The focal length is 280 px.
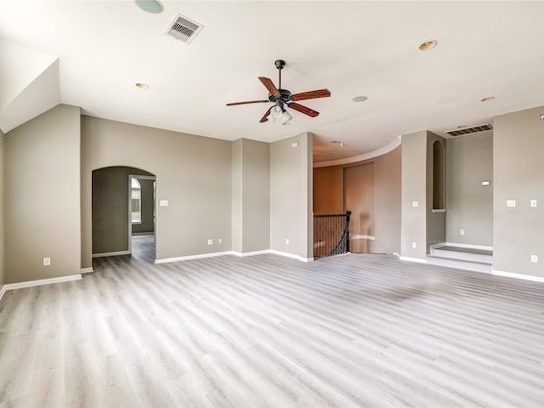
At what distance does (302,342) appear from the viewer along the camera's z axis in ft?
9.20

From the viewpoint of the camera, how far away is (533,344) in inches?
104

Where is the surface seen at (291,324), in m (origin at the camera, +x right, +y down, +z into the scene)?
(0.24, 1.41, 3.23)

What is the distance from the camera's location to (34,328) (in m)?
3.24

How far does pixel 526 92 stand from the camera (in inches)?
165

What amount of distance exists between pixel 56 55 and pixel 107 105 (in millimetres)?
1736

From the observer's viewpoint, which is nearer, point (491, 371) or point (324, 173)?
point (491, 371)

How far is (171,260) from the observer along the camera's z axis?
6.79 meters

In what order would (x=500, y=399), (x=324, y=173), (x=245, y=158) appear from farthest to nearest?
(x=324, y=173) → (x=245, y=158) → (x=500, y=399)

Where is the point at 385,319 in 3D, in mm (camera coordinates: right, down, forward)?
(1388, 1407, 3312)

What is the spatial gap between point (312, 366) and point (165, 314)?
207cm

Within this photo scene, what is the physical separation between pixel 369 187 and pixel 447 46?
797 cm

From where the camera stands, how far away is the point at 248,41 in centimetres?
307

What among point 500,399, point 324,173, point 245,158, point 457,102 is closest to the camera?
point 500,399

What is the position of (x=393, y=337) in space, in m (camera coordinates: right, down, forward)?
(1.28, 1.41, 2.86)

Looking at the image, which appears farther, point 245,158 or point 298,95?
point 245,158

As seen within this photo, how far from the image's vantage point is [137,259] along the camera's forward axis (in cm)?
721

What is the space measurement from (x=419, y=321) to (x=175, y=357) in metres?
2.73

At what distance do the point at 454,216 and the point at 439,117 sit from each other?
3.01 m

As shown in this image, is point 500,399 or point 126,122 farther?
point 126,122

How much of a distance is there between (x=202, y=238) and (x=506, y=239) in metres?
6.70

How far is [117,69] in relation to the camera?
3.84 m

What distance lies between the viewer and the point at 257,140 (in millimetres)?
7734
